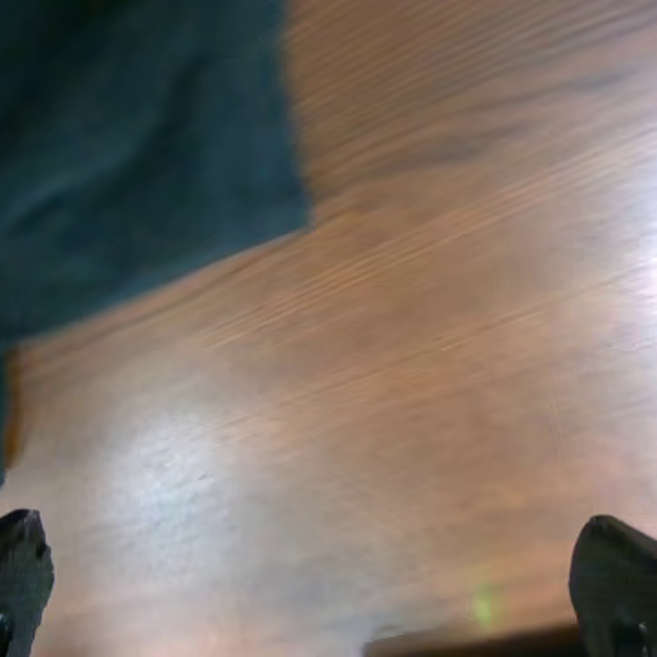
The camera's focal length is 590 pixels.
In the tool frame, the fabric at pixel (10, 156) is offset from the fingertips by 4.9 inches to the left, 1.4 inches up and 6.9 inches forward.
